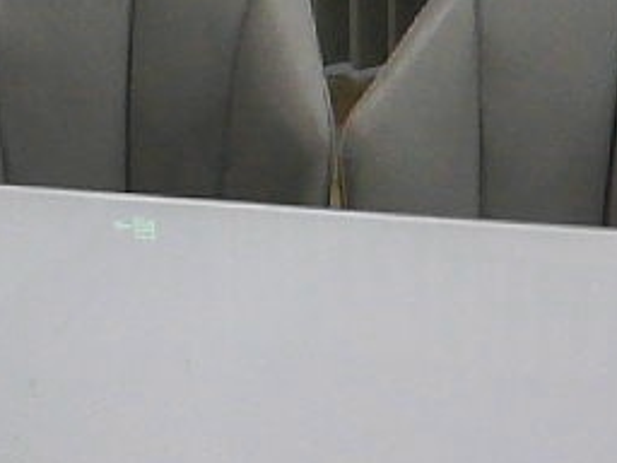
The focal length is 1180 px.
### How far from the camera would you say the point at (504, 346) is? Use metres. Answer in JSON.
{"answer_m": 0.70}

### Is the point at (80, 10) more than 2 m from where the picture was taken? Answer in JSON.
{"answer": false}

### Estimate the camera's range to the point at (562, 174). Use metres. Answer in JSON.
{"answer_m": 1.15}

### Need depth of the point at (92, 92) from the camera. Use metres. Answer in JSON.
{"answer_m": 1.27}

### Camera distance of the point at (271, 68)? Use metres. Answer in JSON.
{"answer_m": 1.15}

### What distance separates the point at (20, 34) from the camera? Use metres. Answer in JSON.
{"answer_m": 1.25}

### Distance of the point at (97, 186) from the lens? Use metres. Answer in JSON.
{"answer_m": 1.28}

